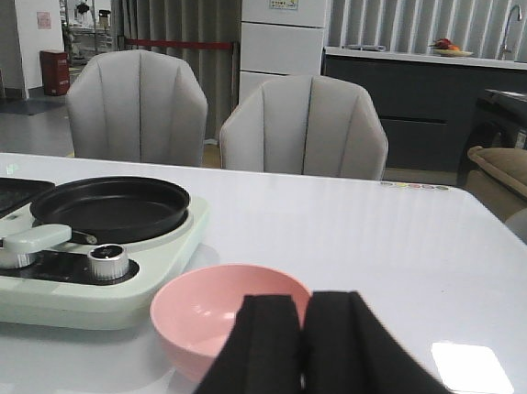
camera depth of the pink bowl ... 15.8 inches
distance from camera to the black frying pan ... 21.3 inches
